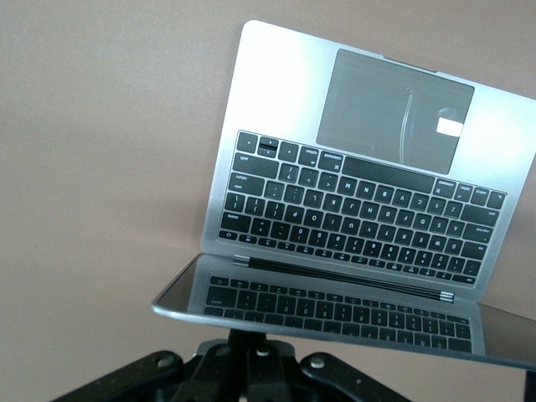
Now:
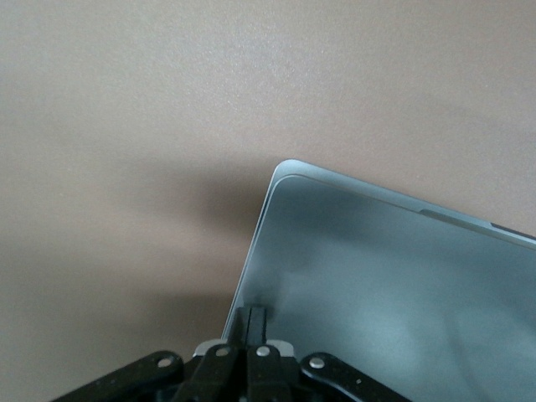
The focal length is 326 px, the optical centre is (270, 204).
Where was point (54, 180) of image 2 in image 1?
[96, 48]
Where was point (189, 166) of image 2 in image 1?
[187, 32]
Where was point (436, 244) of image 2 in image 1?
[351, 72]
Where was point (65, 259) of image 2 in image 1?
[106, 106]
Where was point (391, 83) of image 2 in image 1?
out of view
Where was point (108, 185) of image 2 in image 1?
[133, 49]
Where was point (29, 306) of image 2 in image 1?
[82, 144]
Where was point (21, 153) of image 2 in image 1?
[71, 30]
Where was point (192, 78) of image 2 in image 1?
out of view
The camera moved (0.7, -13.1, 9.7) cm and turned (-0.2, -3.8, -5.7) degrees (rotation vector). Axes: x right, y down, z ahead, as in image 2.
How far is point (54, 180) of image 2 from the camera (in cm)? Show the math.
Same point in image 1: (96, 48)
Lens distortion: small
Without the rotation = (96, 48) rotated by (0.2, 3.8, 5.7) degrees = (138, 36)
Parallax in y = 36 - 180 = -144 px
Pixels from centre = 36 - 204 = -168 px
Depth = (focal length × move down - pixels from centre × move ahead) / parallax = (326 × (-13.1) - (-168) × 9.7) / (-144) = (-4270.6 - (-1629.6)) / (-144) = -2641 / (-144) = 18.3 cm
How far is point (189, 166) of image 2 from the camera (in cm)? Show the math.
Same point in image 1: (187, 32)
Lens distortion: small
Without the rotation = (187, 32) rotated by (0.2, 3.8, 5.7) degrees = (227, 26)
Parallax in y = 26 - 166 = -140 px
Pixels from centre = 26 - 204 = -178 px
Depth = (focal length × move down - pixels from centre × move ahead) / parallax = (326 × (-13.1) - (-178) × 9.7) / (-140) = (-4270.6 - (-1726.6)) / (-140) = -2544 / (-140) = 18.2 cm
